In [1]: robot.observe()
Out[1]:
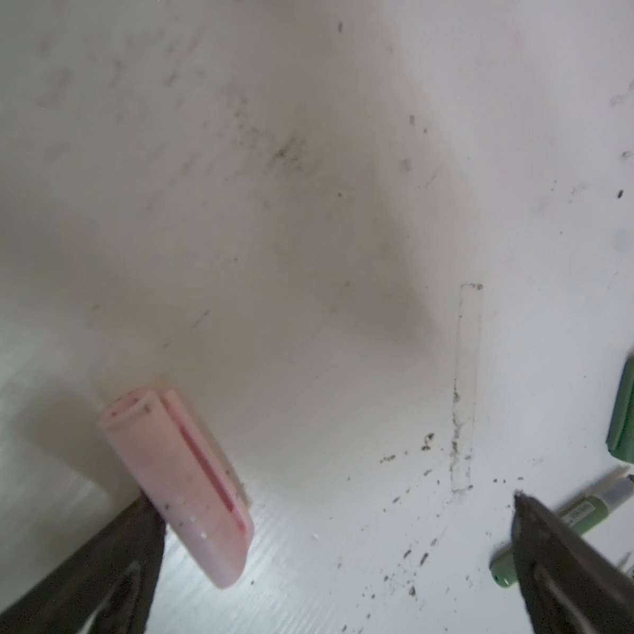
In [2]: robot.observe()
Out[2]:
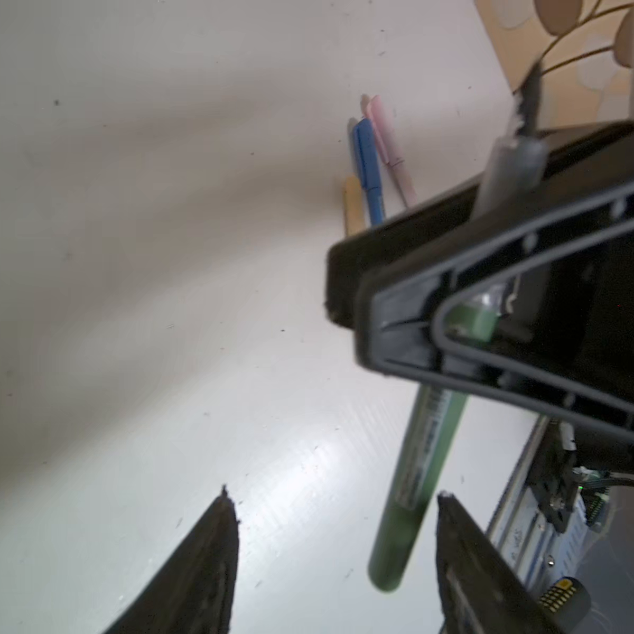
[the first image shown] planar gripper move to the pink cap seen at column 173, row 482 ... left: 4.0 centimetres, up: 1.4 centimetres
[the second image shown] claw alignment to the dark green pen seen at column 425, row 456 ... right: 2.1 centimetres, up: 2.2 centimetres
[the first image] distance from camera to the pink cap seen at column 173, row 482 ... 8.8 centimetres
